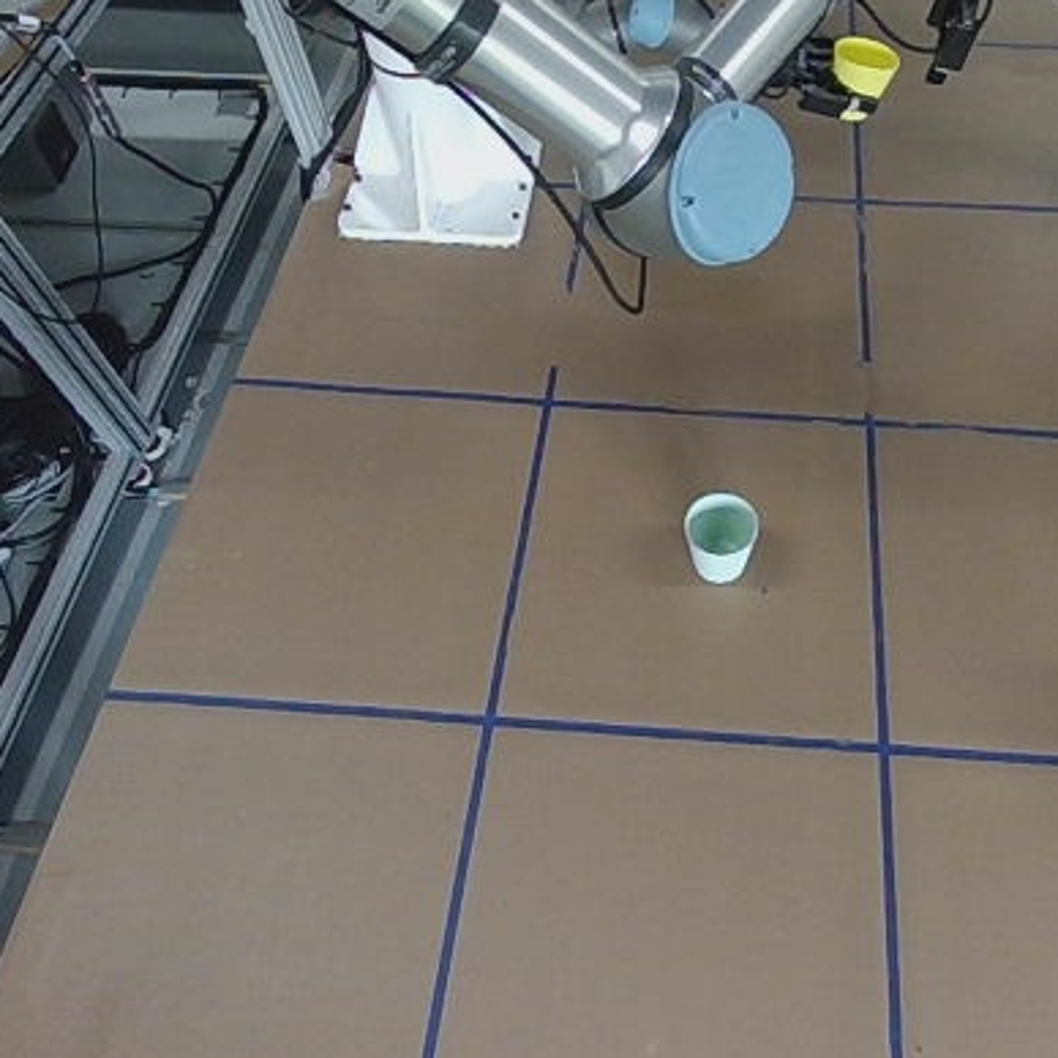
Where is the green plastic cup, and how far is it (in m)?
(721, 527), 1.118 m
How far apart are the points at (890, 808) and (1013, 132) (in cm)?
106.8
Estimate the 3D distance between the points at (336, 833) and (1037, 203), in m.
1.22
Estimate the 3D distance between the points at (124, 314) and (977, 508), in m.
2.00
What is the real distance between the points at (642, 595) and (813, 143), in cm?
81.1
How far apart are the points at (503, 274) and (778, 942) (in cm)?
89.1
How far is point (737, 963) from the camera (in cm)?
89.5
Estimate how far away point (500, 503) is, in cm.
116.8
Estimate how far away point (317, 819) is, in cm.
97.0
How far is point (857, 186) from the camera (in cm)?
149.2
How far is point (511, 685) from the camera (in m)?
1.05
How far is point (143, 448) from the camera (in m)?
2.14
